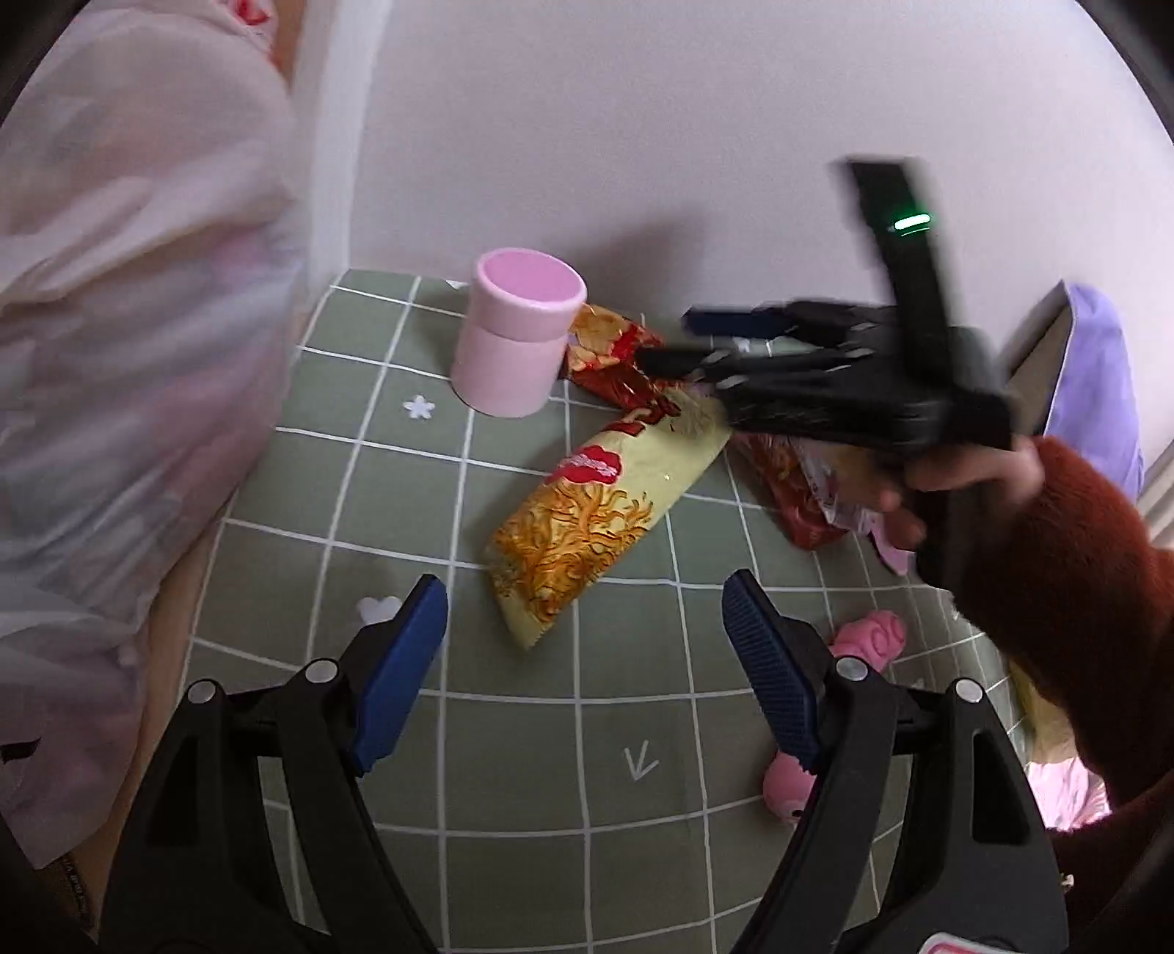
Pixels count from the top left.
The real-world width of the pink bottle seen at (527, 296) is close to 4.6 centimetres.
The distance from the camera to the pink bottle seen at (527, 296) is 17.1 centimetres.
